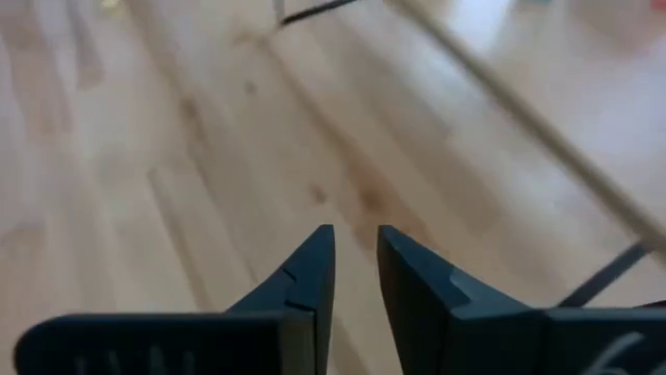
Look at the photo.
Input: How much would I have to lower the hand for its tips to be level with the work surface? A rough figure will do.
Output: roughly 17 cm
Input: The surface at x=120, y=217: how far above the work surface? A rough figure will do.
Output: roughly 0 cm
